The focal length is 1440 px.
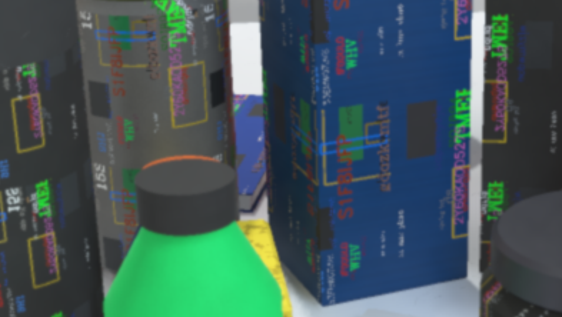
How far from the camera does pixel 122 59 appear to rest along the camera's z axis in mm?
633

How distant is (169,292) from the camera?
42.7 centimetres

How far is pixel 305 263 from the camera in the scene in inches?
25.81

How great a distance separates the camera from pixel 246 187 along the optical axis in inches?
29.61

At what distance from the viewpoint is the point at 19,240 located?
1.651 feet

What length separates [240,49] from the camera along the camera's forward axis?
1.026 m

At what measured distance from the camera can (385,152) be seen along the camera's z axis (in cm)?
62.8
